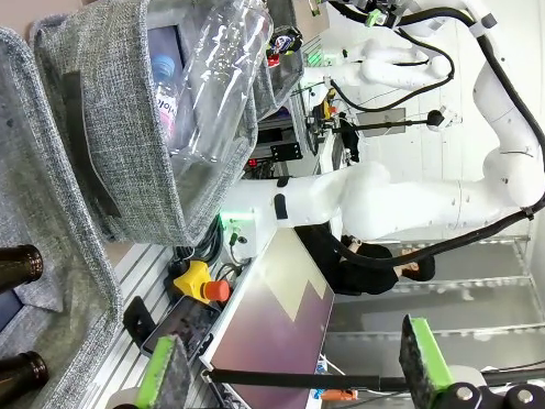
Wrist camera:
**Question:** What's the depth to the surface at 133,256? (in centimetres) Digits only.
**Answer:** 61.7

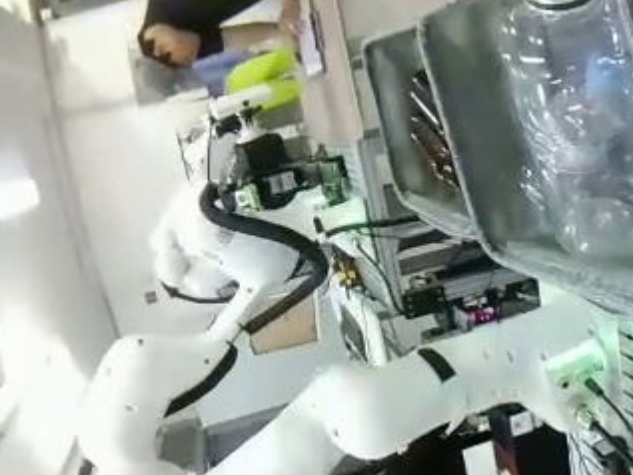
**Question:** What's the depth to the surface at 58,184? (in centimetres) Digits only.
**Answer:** 494.8

